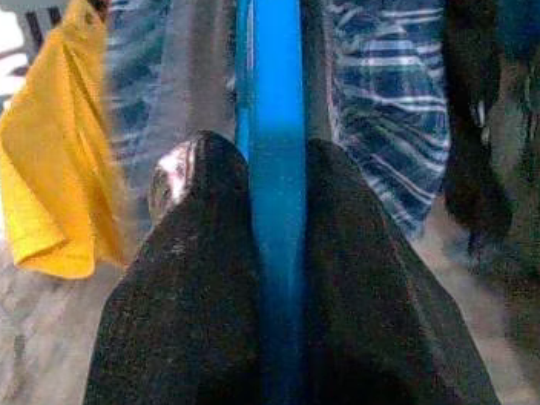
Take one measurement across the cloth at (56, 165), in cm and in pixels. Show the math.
True size ≈ 24.6 cm
Edges: (45, 43), (68, 277)
Apparent size = sqrt((68 - 45)^2 + (277 - 43)^2) = 235 px
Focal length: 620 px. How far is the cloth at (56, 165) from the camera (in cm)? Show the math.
Depth = focal length * true size / apparent size = 620 * 24.6 / 235 = 64.9 cm
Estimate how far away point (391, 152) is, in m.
0.137
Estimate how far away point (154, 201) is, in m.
0.084
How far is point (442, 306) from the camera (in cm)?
6.5
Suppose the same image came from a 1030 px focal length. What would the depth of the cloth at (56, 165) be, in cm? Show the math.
Depth = focal length * true size / apparent size = 1030 * 24.6 / 235 = 107.8 cm
